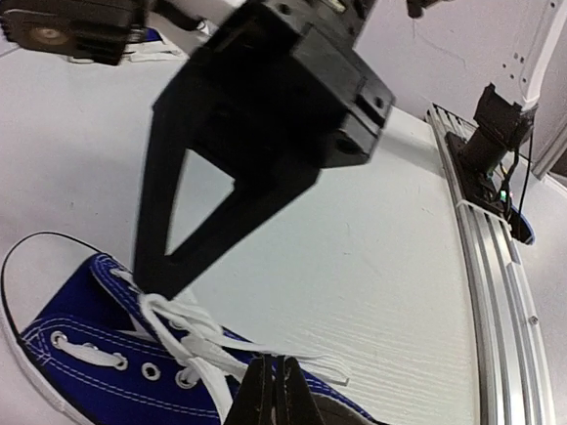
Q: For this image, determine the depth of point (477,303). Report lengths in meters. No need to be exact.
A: approx. 0.29 meters
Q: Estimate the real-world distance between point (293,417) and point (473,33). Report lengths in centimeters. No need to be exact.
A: approx. 68 centimeters
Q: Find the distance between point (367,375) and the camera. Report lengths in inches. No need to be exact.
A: approx. 8 inches
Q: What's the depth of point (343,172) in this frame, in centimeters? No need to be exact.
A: approx. 38 centimeters
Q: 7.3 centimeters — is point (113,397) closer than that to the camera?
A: no
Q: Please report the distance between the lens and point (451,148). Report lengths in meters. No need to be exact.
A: approx. 0.51 meters
